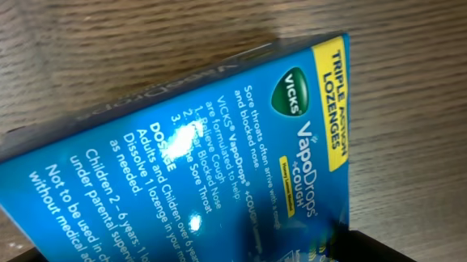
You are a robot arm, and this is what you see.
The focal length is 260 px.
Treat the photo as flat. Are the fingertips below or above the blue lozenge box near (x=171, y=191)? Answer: below
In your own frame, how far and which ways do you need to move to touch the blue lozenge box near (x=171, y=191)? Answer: left by 11 mm, then up by 34 mm, then back by 18 mm
